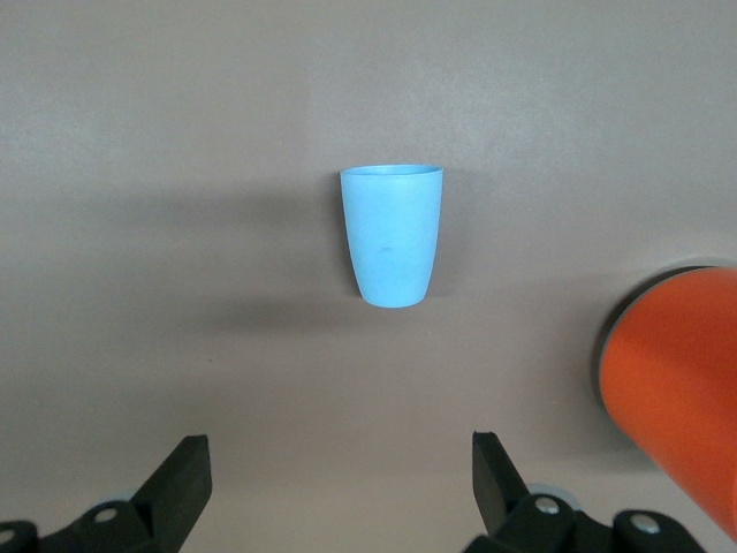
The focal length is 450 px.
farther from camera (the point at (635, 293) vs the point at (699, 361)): the point at (635, 293)
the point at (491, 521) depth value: 12.7 cm
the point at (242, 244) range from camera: 38.6 cm
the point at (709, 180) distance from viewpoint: 37.0 cm
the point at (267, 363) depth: 41.5 cm
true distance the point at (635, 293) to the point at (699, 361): 10.8 cm
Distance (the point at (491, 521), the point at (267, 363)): 31.7 cm
